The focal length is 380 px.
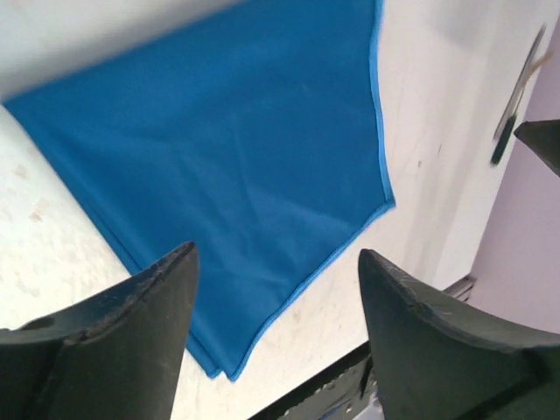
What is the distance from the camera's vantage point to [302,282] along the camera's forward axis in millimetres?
349

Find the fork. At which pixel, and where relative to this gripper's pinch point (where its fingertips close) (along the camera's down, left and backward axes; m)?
[519, 96], offset (-0.202, -0.389, -0.454)

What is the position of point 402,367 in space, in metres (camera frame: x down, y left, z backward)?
(0.040, -0.031, -0.095)

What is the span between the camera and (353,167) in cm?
34.8

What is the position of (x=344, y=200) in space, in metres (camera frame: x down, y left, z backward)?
(-0.009, -0.061, -0.355)

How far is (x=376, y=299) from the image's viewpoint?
120 mm

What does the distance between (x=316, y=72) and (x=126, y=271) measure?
0.186 m

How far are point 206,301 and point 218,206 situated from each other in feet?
0.242

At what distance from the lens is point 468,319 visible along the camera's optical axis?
77mm

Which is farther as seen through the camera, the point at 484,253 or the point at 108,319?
the point at 484,253

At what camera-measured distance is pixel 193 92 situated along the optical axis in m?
0.211

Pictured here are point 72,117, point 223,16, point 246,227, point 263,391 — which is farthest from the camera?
point 263,391

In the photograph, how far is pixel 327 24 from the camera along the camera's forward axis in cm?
26.2

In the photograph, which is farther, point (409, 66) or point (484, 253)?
point (484, 253)

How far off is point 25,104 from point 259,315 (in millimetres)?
230

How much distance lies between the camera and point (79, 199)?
0.186 meters

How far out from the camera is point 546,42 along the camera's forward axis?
61.3 cm

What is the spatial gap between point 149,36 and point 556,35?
757mm
